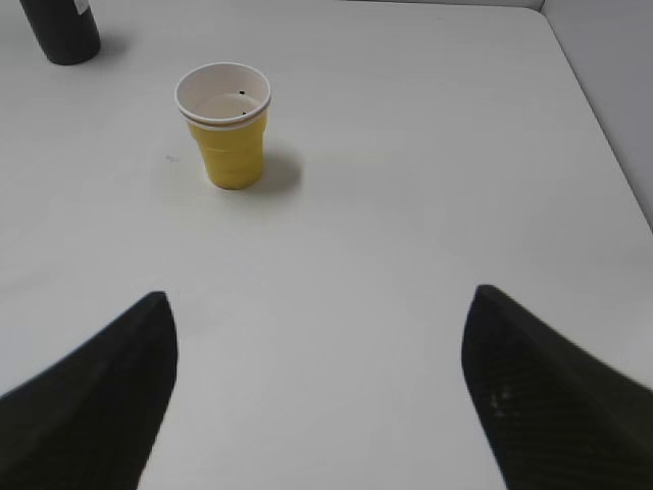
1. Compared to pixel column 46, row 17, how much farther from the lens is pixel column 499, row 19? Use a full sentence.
Relative to the camera, pixel column 499, row 19 is deeper than pixel column 46, row 17 by 122 mm.
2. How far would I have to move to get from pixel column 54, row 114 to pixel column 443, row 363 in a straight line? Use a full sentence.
The real-world distance between pixel column 54, row 114 and pixel column 443, row 363 is approximately 408 mm.
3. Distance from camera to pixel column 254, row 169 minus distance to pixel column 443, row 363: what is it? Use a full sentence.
Relative to the camera, pixel column 254, row 169 is deeper than pixel column 443, row 363 by 79 mm.
